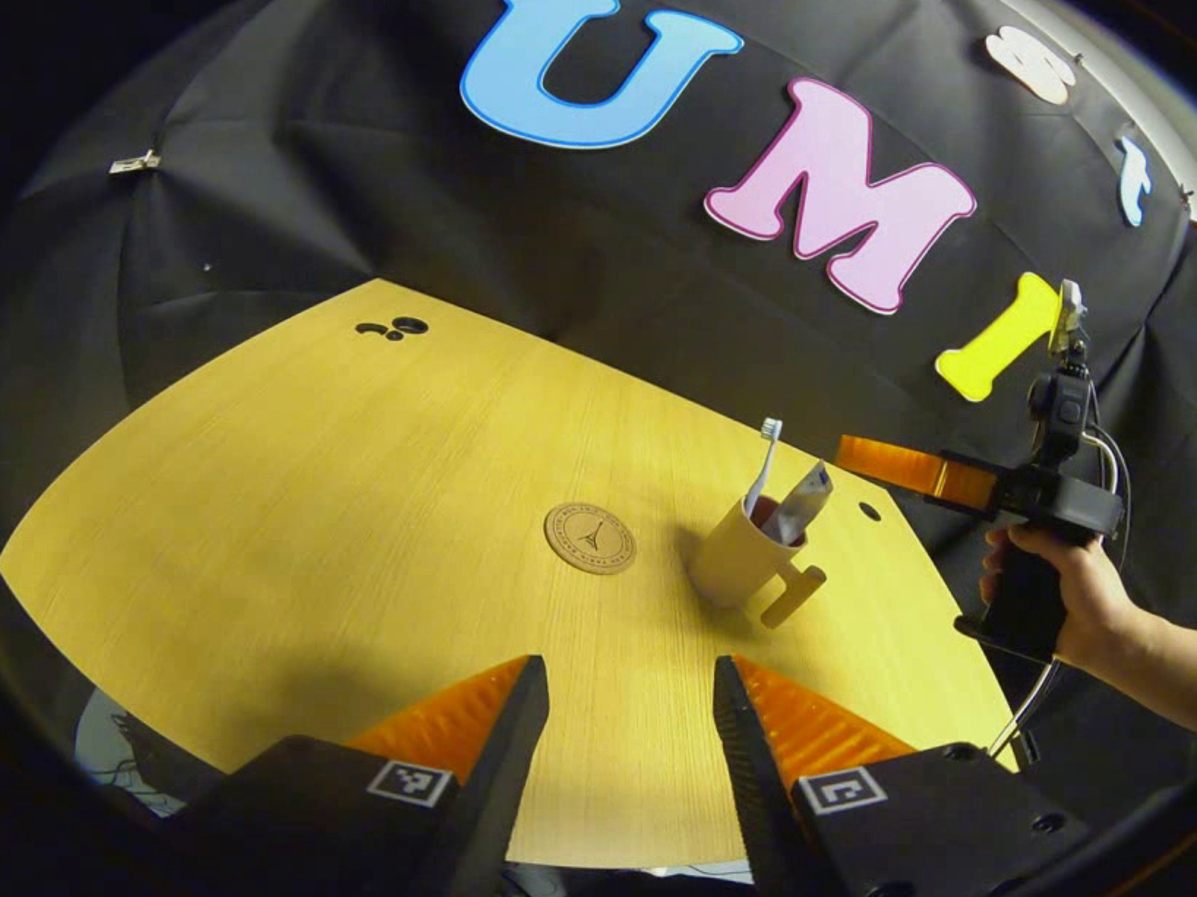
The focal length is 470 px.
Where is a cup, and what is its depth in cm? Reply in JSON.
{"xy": [742, 558], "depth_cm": 39.5}
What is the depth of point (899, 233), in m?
0.554
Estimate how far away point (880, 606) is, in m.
0.550
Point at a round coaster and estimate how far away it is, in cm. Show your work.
Position in the image: (590, 536)
Edge pixels: (546, 516), (632, 559)
Apparent span = sqrt((632 - 546)^2 + (559 - 516)^2) = 96 px
True span: about 9.2 cm
Depth = focal length * true span / apparent span = 470 * 9.2 / 96 = 45.0 cm
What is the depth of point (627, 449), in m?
0.580
